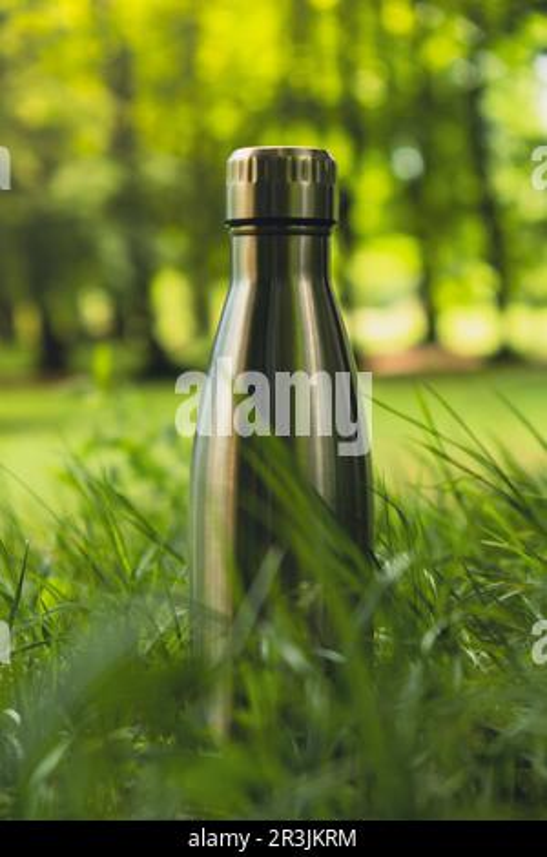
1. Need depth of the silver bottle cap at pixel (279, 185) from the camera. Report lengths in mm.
I'd say 736 mm.
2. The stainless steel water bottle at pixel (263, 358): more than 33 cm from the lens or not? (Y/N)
Y
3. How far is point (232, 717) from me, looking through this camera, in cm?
Estimated at 74.5 cm.
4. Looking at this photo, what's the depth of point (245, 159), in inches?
Depth: 29.2 in.
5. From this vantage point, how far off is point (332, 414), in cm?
The camera is 76.6 cm from point (332, 414).
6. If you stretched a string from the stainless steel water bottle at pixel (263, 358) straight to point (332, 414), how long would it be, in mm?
Somewhere around 38 mm.
